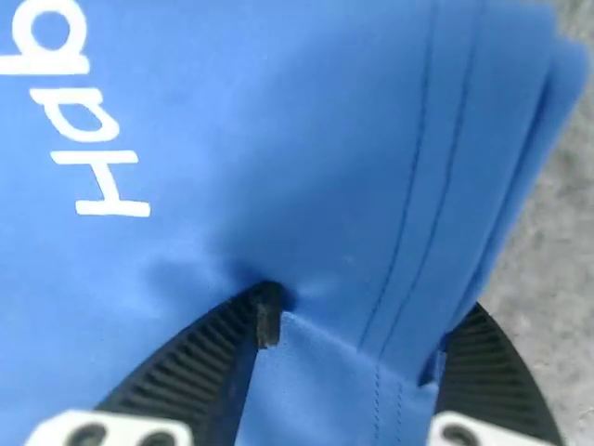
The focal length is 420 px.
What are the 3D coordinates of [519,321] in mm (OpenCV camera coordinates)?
(63, 29, 125)

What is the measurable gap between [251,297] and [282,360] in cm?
2.8

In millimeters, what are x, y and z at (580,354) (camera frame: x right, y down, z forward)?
(85, 41, 131)

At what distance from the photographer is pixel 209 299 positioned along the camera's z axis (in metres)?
0.127

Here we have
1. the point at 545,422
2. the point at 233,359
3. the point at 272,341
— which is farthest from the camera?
the point at 272,341

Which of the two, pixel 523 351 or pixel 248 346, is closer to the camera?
pixel 248 346

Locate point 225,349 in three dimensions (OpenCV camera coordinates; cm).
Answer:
(-1.9, 3.0, 9.9)

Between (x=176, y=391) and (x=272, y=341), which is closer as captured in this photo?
(x=176, y=391)

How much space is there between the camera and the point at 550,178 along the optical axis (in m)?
0.104

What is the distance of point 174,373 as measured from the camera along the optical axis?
0.295ft

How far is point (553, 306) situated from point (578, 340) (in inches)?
0.67

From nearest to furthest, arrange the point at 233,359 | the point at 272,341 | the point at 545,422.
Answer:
the point at 545,422, the point at 233,359, the point at 272,341

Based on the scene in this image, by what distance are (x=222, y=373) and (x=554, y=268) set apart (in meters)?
0.093

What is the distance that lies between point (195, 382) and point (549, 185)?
96mm

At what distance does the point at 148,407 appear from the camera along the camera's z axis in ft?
0.263

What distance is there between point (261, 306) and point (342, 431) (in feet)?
0.190

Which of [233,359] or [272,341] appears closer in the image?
[233,359]

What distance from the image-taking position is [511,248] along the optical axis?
11.3cm

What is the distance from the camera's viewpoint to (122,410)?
3.09 inches

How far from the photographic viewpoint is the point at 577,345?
129mm

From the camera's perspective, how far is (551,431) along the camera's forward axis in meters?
0.076

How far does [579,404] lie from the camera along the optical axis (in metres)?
0.141

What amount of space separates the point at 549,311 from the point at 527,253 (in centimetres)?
2.3
